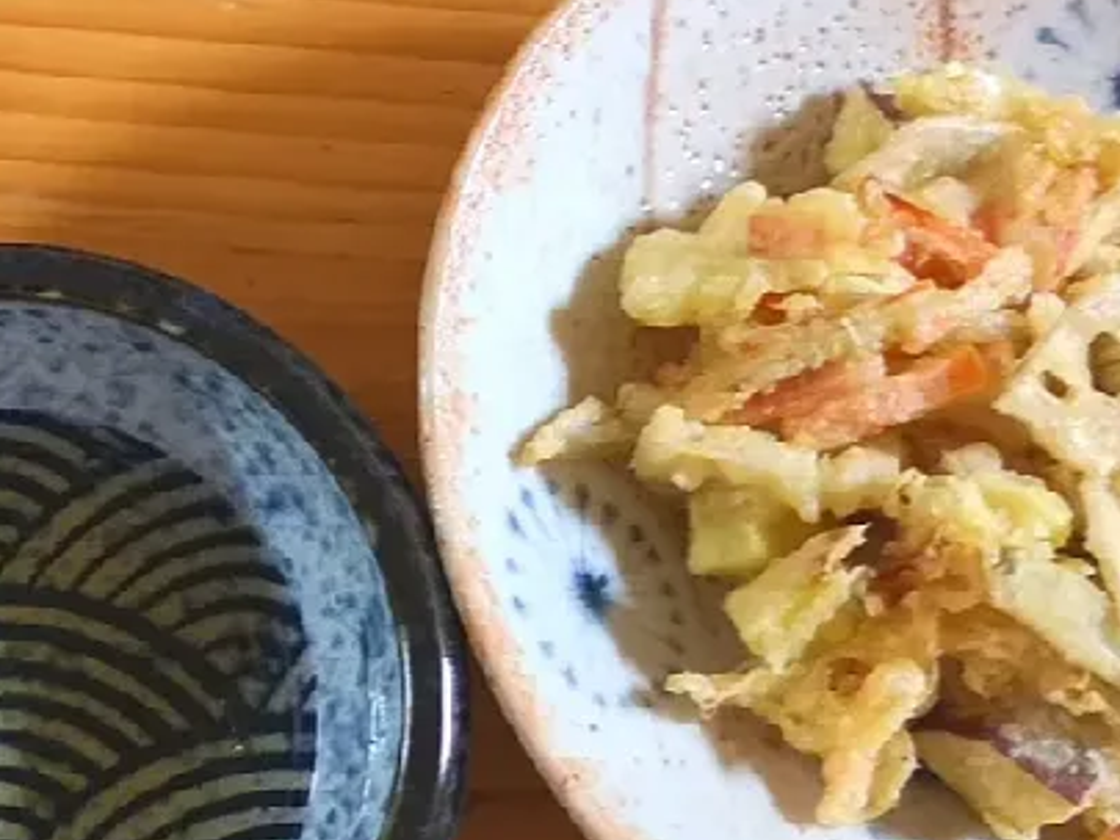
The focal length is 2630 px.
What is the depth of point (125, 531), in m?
0.359
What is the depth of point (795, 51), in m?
0.367
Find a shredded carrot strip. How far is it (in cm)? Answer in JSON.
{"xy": [869, 396], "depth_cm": 33.8}
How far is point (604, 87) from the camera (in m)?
0.350
